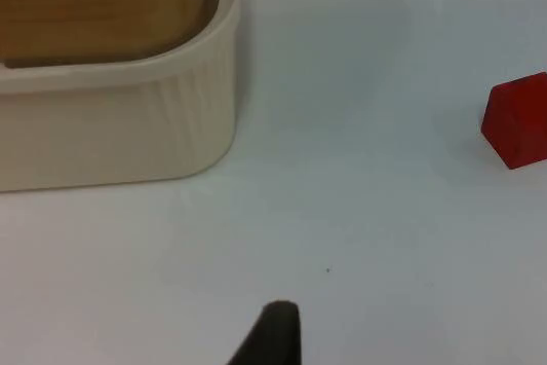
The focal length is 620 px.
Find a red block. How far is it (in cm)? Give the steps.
Position in the image: (531, 119)
Endpoints: (518, 79), (542, 160)
Span in the image = sqrt((542 - 518)**2 + (160 - 79)**2) = 84 px
Physical span ~ 6.9 cm
Distance = focal length * physical span / span in the image = 620 * 6.9 / 84 = 50.9 cm
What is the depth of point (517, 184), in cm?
50.1
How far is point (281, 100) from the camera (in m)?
0.570
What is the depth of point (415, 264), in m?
0.452
